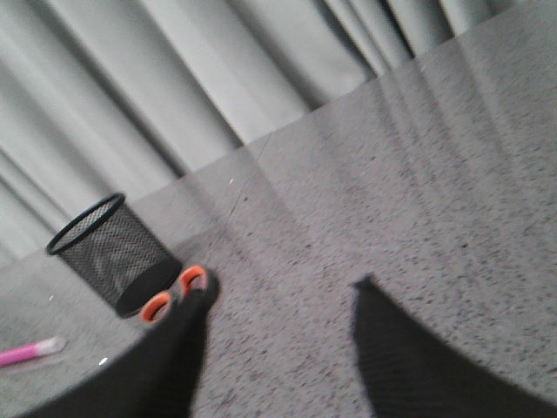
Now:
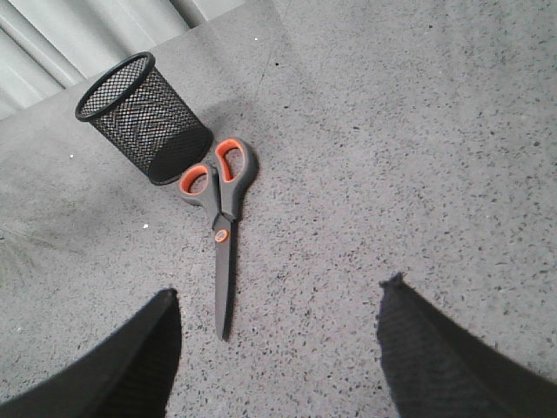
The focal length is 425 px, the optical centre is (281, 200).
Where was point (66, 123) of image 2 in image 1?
[54, 268]
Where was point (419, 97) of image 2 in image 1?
[363, 215]
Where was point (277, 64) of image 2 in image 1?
[246, 199]
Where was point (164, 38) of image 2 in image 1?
[155, 188]
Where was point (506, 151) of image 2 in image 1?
[439, 254]
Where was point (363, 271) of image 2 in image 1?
[306, 386]
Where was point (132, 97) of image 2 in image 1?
[101, 230]
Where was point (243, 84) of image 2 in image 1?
[215, 218]
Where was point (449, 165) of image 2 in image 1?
[389, 271]
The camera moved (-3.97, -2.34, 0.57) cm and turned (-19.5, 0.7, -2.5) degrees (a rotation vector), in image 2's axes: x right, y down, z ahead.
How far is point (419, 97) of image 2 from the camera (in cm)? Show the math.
Match in image 1: (363, 215)
Lens distortion: small
Corrected for the turn = (363, 215) rotated by (19.5, -0.7, 2.5) degrees = (364, 70)
Parallax in x = 364 − 419 = -55 px
Pixels from centre = 364 − 281 = 83 px
Depth = (focal length × move right − pixels from centre × move ahead) / parallax = (425 × (-3.97) − 83 × 0.57) / (-55) = (-1687.25 − 47.31) / (-55) = -1734.56 / (-55) = 31.5 cm
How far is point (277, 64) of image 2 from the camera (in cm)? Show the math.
Match in image 1: (246, 199)
Lens distortion: small
Corrected for the turn = (246, 199) rotated by (19.5, -0.7, 2.5) degrees = (242, 47)
Parallax in x = 242 − 277 = -35 px
Pixels from centre = 242 − 281 = -39 px
Depth = (focal length × move right − pixels from centre × move ahead) / parallax = (425 × (-3.97) − (-39) × 0.57) / (-35) = (-1687.25 − (-22.23)) / (-35) = -1665.02 / (-35) = 47.6 cm
